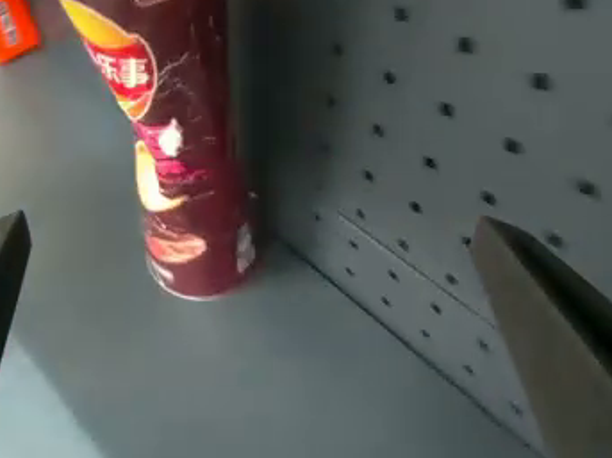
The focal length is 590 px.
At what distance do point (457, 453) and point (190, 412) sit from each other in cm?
13.6

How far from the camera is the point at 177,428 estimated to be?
0.296m

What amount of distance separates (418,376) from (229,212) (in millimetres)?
134

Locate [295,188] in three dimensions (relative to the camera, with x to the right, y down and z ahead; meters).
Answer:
(-0.007, -0.022, 0.327)

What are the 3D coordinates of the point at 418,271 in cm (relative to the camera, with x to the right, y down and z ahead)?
(5.3, 2.1, 29.4)

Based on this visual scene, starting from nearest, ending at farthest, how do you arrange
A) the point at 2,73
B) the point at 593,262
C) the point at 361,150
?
the point at 593,262, the point at 361,150, the point at 2,73

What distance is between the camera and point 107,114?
44.9 centimetres

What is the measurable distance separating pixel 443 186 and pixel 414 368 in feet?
0.393

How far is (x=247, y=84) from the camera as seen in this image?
12.01 inches

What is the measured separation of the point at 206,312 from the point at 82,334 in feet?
0.243

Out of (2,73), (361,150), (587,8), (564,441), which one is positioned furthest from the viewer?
(2,73)

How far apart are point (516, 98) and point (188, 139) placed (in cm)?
12.9

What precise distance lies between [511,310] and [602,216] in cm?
11.1

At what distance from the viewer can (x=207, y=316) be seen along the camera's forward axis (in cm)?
33.9

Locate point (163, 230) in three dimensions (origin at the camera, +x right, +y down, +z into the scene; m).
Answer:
(-0.074, 0.001, 0.292)

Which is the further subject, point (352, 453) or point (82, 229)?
point (82, 229)

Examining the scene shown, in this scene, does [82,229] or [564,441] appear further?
[82,229]

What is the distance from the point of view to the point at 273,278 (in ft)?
1.173

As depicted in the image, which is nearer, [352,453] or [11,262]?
[11,262]

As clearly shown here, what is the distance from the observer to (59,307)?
33.7 cm

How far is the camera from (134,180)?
0.405 metres

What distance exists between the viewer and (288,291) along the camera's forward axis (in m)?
0.352

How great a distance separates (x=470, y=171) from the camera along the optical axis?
0.236m
